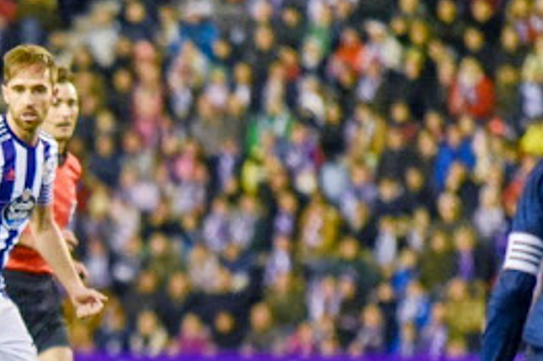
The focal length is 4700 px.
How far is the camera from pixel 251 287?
47.0 metres

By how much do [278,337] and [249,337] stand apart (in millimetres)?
358

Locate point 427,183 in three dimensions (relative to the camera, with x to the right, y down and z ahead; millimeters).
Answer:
(1525, 31, 45901)

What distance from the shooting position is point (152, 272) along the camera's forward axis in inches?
1870

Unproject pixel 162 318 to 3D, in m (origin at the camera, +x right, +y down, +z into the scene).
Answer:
(-1.10, 1.39, 47.38)

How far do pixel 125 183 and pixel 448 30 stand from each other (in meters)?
3.72

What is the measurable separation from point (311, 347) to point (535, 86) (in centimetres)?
340

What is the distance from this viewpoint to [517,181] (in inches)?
1767

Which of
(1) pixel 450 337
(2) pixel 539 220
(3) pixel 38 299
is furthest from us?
(1) pixel 450 337

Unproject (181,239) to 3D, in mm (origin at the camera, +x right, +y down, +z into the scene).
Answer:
(-915, 600, 47739)

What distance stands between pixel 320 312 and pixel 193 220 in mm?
2190

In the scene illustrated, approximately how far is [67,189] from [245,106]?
2205 cm

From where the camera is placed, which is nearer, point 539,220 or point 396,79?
point 539,220

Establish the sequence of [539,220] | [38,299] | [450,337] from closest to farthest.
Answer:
[539,220] → [38,299] → [450,337]

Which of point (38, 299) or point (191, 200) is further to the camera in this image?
point (191, 200)

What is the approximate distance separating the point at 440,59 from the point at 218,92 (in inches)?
106

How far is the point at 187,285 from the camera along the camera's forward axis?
47.2 meters

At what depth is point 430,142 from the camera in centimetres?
4603

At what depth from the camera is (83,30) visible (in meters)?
54.1

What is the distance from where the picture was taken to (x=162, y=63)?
5089 cm

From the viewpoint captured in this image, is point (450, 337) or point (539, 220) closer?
point (539, 220)

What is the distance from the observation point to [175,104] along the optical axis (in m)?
49.8

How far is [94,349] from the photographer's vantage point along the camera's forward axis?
48384 millimetres
